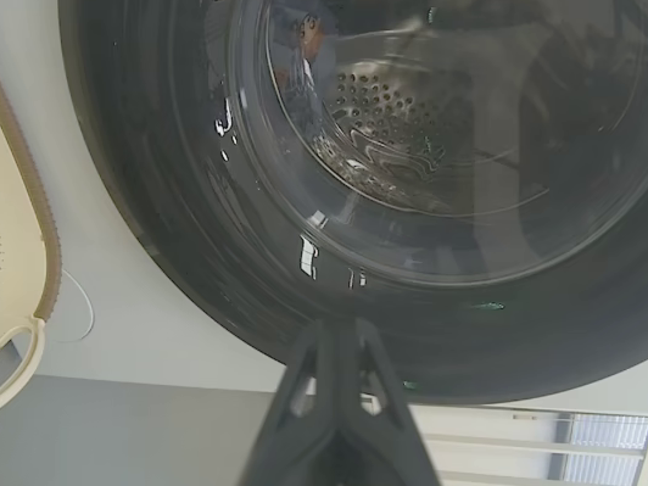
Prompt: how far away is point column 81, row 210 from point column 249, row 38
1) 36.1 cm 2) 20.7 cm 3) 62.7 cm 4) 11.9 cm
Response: 2) 20.7 cm

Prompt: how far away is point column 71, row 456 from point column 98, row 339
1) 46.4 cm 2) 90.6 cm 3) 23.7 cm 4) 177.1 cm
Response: 3) 23.7 cm

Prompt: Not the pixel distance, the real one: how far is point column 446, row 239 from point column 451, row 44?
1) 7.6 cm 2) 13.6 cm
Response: 2) 13.6 cm

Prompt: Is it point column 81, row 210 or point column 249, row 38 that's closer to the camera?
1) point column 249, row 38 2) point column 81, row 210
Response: 1) point column 249, row 38

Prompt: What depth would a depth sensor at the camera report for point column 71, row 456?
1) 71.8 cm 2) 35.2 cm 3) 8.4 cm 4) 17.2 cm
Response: 1) 71.8 cm

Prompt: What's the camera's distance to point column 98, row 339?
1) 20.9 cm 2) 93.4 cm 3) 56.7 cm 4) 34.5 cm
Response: 3) 56.7 cm

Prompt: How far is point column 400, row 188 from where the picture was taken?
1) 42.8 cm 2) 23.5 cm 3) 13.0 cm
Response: 1) 42.8 cm

